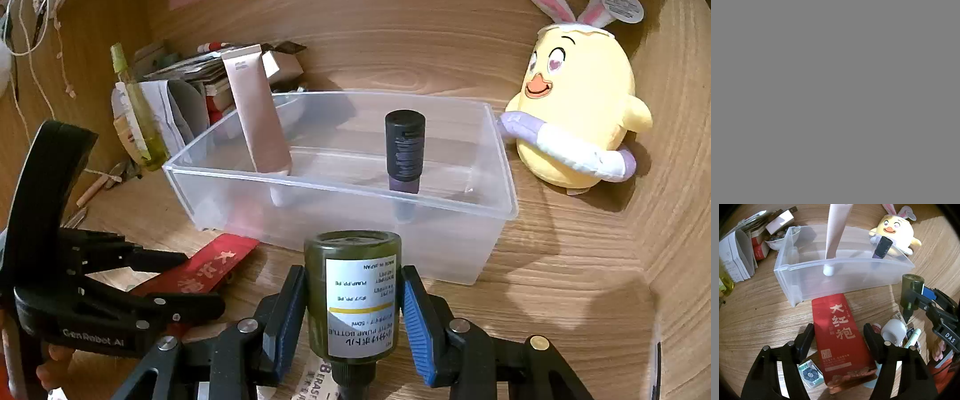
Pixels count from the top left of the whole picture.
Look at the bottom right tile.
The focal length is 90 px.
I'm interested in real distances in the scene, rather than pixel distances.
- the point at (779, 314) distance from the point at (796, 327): 37 millimeters
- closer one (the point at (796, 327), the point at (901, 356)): the point at (901, 356)
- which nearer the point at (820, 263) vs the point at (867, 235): the point at (820, 263)
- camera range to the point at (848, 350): 91 millimeters
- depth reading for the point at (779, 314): 123 millimeters
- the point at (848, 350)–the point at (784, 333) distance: 92 millimeters
